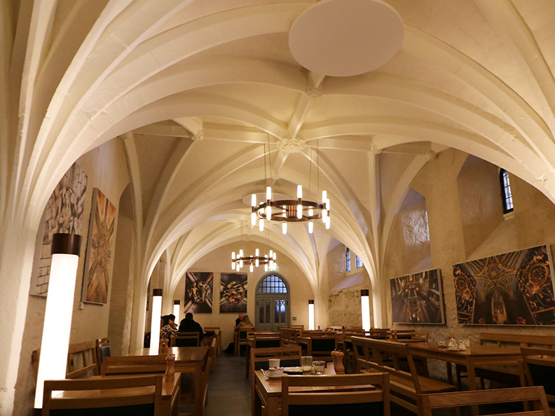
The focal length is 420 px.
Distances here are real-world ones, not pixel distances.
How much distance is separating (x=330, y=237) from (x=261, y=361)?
1243 centimetres

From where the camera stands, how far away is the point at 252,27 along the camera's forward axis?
4.66 meters

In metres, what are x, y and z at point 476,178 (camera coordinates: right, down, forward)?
(4.04, -0.59, 8.28)

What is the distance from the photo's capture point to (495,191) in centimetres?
793

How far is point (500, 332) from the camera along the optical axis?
7079mm

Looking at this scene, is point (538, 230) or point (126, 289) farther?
point (126, 289)

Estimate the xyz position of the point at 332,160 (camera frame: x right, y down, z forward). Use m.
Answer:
(1.32, -1.13, 9.94)

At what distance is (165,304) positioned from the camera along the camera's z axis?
17.9 m

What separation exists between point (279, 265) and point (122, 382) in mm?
17978

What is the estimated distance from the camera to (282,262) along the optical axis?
20.1m

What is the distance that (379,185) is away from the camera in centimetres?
1060

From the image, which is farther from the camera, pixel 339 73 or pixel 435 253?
pixel 435 253

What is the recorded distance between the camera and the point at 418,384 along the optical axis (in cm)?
340

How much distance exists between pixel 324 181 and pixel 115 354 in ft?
20.2

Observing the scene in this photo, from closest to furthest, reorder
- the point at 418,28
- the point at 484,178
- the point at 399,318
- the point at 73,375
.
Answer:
the point at 73,375 < the point at 418,28 < the point at 484,178 < the point at 399,318

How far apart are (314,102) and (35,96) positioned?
4531mm

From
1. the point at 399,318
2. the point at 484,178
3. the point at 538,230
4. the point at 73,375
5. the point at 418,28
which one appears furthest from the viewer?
the point at 399,318

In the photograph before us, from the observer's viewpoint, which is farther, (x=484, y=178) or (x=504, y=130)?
(x=484, y=178)

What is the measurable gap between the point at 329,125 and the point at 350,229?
194 inches

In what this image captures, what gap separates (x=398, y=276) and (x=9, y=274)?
30.3 feet

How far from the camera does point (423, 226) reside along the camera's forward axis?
1010 cm

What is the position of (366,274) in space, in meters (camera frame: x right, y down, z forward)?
(3.03, 2.23, 14.05)

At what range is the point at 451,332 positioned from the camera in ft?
28.1
